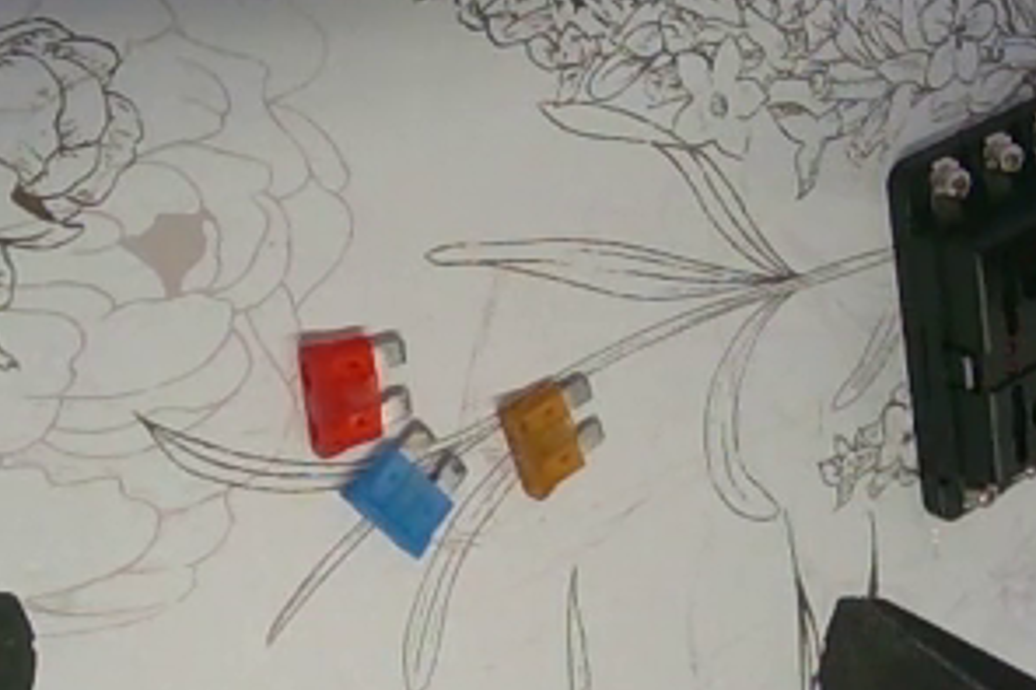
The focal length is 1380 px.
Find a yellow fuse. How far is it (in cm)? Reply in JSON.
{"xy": [551, 443], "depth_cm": 25.5}
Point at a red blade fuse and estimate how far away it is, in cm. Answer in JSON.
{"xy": [341, 366], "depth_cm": 23.0}
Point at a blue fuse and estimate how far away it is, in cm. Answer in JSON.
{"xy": [404, 502], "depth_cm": 24.3}
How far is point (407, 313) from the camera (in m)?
0.24
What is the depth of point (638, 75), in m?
0.24
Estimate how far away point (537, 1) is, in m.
0.23
